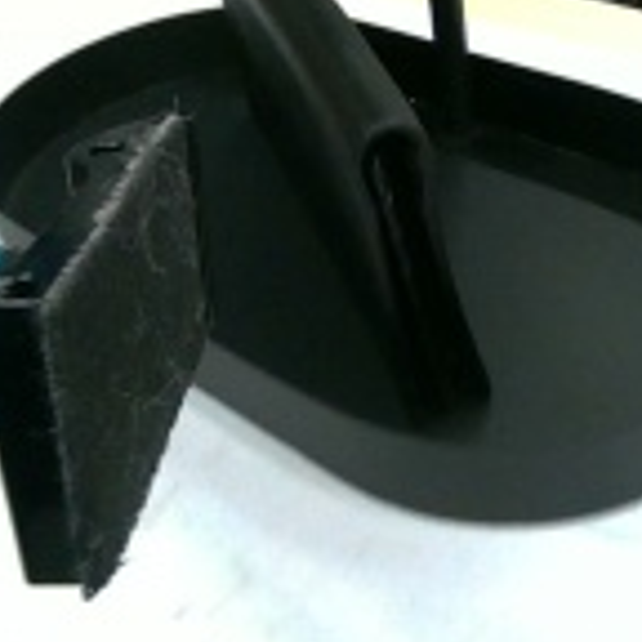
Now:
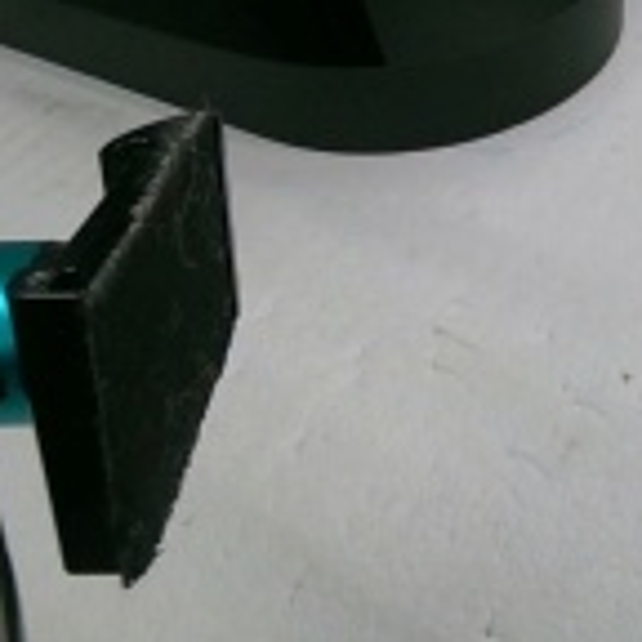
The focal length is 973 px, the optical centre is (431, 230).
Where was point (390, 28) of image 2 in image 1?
[492, 312]
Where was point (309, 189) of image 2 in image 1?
[389, 574]
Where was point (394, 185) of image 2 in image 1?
[494, 578]
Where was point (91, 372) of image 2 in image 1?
on the gripper
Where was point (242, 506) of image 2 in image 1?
out of view
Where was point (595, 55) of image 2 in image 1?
out of view
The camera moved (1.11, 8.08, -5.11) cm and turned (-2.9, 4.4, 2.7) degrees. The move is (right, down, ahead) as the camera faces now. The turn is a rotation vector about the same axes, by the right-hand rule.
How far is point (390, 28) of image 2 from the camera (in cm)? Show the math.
In image 1: (492, 312)
Lens distortion: small
Corrected for the turn = (492, 312) rotated by (2.9, -4.4, -2.7) degrees = (420, 261)
Shift in y = 261 - 28 = 233 px
Pixels from centre = 261 - 230 = 31 px
Depth = (focal length * move down - pixels from centre * move ahead) / shift = (973 * 8.08 - 31 * (-5.11)) / 233 = (7861.84 - (-158.41)) / 233 = 8020.25 / 233 = 34.4 cm
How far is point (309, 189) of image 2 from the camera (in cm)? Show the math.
In image 1: (389, 574)
Lens distortion: small
Corrected for the turn = (389, 574) rotated by (2.9, -4.4, -2.7) degrees = (330, 525)
Shift in y = 525 - 189 = 336 px
Pixels from centre = 525 - 230 = 295 px
Depth = (focal length * move down - pixels from centre * move ahead) / shift = (973 * 8.08 - 295 * (-5.11)) / 336 = (7861.84 - (-1507.45)) / 336 = 9369.29 / 336 = 27.9 cm
